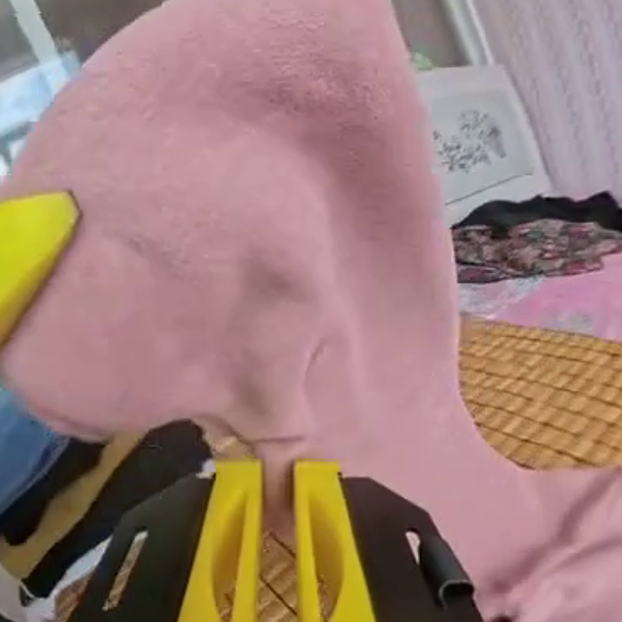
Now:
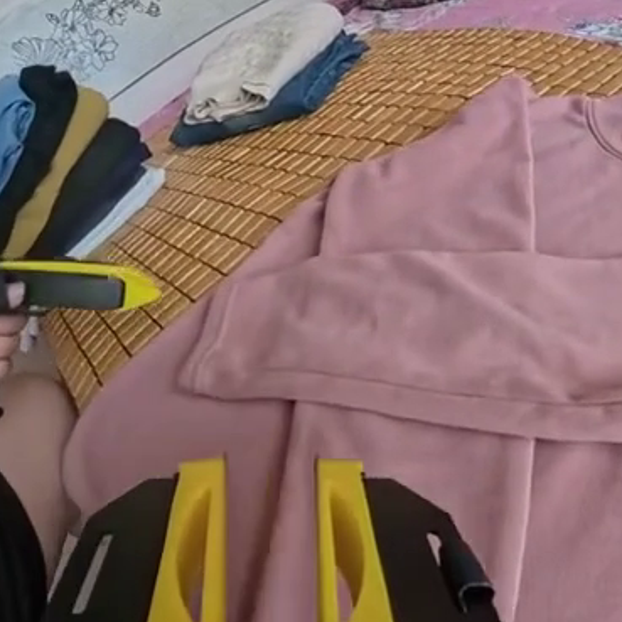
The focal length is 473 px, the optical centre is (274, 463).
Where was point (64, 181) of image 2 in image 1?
[111, 474]
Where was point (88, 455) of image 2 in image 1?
out of view
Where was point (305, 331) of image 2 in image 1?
out of view
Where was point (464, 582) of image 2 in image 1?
on the gripper
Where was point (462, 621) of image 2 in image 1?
on the gripper
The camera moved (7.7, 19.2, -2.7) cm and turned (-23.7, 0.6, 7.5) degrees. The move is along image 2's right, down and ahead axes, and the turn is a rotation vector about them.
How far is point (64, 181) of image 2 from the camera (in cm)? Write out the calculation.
In image 1: (111, 474)
Lens distortion: too large to triangulate
Depth ≈ 53.4 cm
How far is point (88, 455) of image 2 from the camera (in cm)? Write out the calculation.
In image 1: out of view, so can't triangulate
Depth ≈ 38.7 cm
